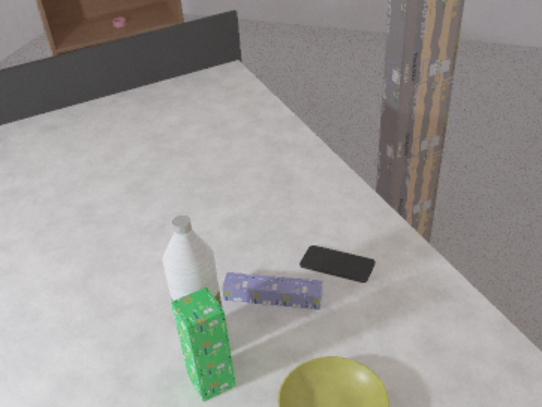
**Question:** Is the box near (273, 291) in front of the bowl near (333, 401), as seen from the camera?
**Answer:** Nope

**Question:** Is the spot at (354, 395) in front of the phone near (337, 264), as seen from the camera?
**Answer:** Yep

**Question:** Is the spot at (252, 303) in front of the spot at (228, 35), as seen from the camera?
**Answer:** Yep

**Question:** What's the camera's distance to the spot at (322, 255), in cm? Leave out the unit.
**Answer:** 141

**Question:** Find the depth of the spot at (153, 274). (in cm) Leave out the unit.
**Answer:** 140

**Question:** Let me know the depth of the spot at (288, 323). (in cm) Leave out the unit.
**Answer:** 127

**Question:** The bowl near (333, 401) is how far from the box near (273, 291), in cm? Leave out the unit.
**Answer:** 27

**Question:** For this image, determine the depth of the spot at (357, 276). (in cm) Leave out the unit.
**Answer:** 135

